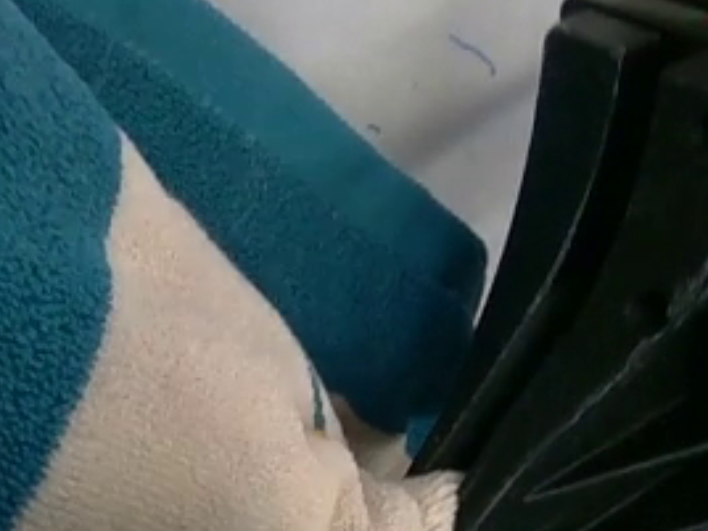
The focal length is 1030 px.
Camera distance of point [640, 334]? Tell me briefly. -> About 7.9 inches.
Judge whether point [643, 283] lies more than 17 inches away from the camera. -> no
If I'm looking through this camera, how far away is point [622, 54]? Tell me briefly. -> 7.7 inches from the camera.
